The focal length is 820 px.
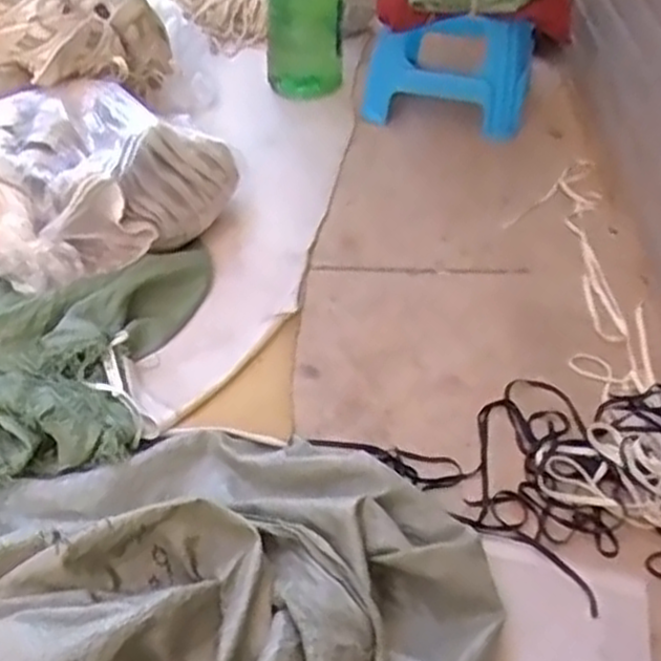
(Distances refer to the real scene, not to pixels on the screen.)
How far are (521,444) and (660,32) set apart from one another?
2.680 feet

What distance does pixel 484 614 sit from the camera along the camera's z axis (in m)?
0.813

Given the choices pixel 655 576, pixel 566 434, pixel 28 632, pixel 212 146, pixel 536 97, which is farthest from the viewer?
pixel 536 97

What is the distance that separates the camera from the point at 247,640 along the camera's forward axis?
0.711 meters

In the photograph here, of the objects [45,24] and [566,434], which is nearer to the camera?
[566,434]

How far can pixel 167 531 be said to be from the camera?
2.755 ft

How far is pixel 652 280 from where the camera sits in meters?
1.340

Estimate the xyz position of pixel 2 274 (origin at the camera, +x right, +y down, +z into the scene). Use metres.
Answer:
(-0.493, -0.085, 1.211)

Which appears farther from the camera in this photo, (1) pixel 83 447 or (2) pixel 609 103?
(2) pixel 609 103

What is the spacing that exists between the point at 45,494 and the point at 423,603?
435mm

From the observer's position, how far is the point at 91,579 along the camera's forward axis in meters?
0.800

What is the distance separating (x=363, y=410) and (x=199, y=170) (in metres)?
0.520

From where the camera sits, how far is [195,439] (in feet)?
3.222

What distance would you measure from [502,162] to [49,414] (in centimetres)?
112.5

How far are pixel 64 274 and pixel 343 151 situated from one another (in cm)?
65.5

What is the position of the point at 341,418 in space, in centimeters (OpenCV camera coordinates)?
(1.4, 11.6, 108.0)

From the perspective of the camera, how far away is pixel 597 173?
5.350 feet

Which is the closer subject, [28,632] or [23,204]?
[28,632]

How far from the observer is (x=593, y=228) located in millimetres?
1506

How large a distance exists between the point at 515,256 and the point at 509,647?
73.4 centimetres

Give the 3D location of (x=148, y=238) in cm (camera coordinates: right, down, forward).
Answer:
(-27.4, -13.8, 122.5)

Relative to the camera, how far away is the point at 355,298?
4.216 feet

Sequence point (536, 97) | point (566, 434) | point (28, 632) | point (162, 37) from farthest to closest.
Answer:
point (536, 97) > point (162, 37) > point (566, 434) > point (28, 632)
